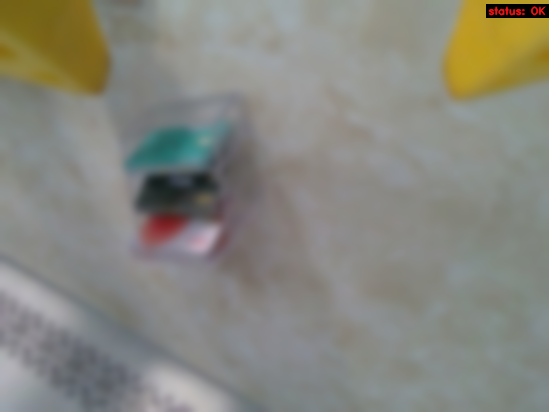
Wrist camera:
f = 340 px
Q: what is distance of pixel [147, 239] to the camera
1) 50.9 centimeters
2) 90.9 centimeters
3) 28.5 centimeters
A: 3
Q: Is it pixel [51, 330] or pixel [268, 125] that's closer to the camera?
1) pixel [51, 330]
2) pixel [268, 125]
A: 2
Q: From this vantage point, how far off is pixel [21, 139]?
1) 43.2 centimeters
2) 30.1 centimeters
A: 1
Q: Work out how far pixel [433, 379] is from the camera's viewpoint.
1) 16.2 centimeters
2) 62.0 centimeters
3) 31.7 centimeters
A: 3
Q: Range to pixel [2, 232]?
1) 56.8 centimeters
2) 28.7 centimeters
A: 1
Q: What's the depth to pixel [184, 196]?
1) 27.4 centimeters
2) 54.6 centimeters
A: 1
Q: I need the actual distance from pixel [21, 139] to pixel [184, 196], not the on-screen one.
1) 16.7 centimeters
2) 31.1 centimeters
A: 2
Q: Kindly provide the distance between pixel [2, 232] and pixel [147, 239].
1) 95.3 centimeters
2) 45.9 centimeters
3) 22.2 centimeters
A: 2
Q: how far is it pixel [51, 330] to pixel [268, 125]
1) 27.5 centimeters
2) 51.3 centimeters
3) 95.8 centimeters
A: 2
